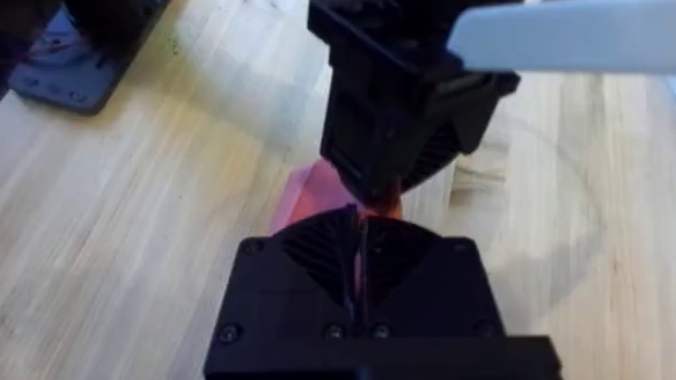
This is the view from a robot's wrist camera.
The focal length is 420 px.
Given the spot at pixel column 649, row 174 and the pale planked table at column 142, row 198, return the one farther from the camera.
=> The spot at pixel column 649, row 174
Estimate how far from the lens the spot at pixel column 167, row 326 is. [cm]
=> 28.8 cm
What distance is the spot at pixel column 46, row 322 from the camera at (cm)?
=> 28.1 cm
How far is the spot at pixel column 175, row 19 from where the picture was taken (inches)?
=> 15.2 in
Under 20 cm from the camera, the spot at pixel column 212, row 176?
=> No
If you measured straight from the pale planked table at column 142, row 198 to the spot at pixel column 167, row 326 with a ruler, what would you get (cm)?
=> 9.5 cm
